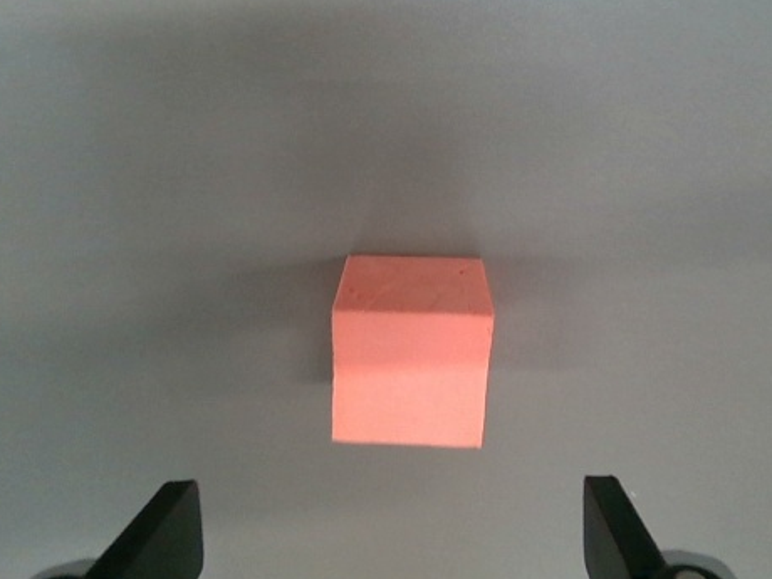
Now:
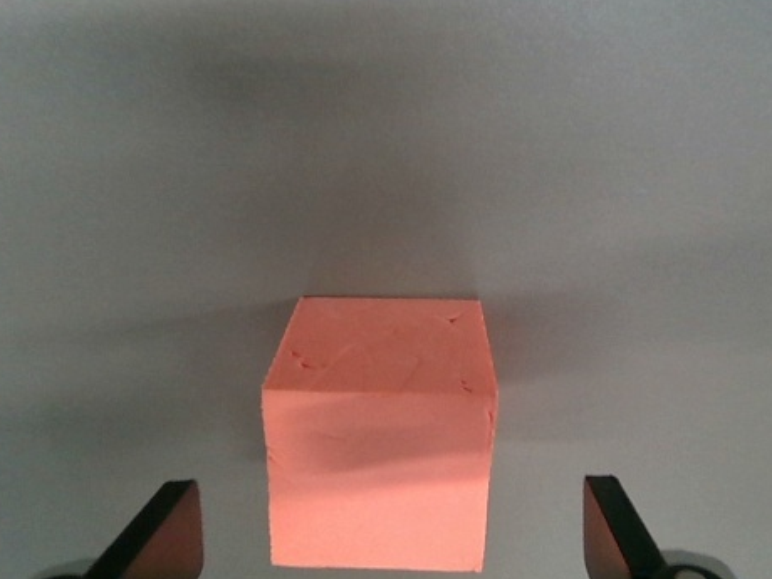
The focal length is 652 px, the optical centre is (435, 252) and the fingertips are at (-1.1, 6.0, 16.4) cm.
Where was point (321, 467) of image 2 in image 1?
[370, 364]
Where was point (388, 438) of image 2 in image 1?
[417, 344]
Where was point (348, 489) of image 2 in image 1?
[388, 381]
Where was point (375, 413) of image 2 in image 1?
[409, 326]
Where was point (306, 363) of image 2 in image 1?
[359, 295]
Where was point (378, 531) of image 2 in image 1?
[408, 413]
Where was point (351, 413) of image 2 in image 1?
[392, 326]
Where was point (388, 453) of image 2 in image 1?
[417, 356]
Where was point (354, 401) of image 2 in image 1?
[395, 318]
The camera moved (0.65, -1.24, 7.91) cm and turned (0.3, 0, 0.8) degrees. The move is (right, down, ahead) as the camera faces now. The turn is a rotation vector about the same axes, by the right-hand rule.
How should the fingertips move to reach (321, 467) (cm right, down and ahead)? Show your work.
In image 1: (370, 364)
Lens distortion: small
With the camera's turn undone = (370, 364) rotated by (-0.3, 0, -0.8) degrees = (372, 368)
Shift in y = 368 - 467 = -99 px
Pixels from centre = 368 - 252 = 116 px
Depth = (focal length × move down - pixels from centre × move ahead) / shift = (652 × (-1.24) - 116 × 7.91) / (-99) = (-808.48 - 917.56) / (-99) = -1726.04 / (-99) = 17.4 cm
Right of the camera = (x - centre x) × depth / focal length = (321 - 435) × 17.4 / 652 = -3.0 cm
Down from the camera = (y - centre y) × depth / focal length = (467 - 252) × 17.4 / 652 = 5.7 cm
Offset = (right, down, depth) - fingertips = (-3.0, 5.7, 17.4) - (-1.1, 6.0, 16.4) = (-1.9, -0.3, 1.0) cm
Between the fingers? maybe
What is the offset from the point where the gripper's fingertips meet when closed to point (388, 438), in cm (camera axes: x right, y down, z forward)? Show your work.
In image 1: (417, 344)
Lens distortion: small
With the camera's turn undone = (417, 344) rotated by (-0.3, 0, -0.8) degrees = (418, 348)
Shift in y = 348 - 438 = -90 px
Pixels from centre = 348 - 252 = 96 px
Depth = (focal length × move down - pixels from centre × move ahead) / shift = (652 × (-1.24) - 96 × 7.91) / (-90) = (-808.48 - 759.36) / (-90) = -1567.84 / (-90) = 17.4 cm
Right of the camera = (x - centre x) × depth / focal length = (388 - 435) × 17.4 / 652 = -1.3 cm
Down from the camera = (y - centre y) × depth / focal length = (438 - 252) × 17.4 / 652 = 5.0 cm
Offset = (right, down, depth) - fingertips = (-1.3, 5.0, 17.4) - (-1.1, 6.0, 16.4) = (-0.2, -1.0, 1.0) cm
Between the fingers? maybe
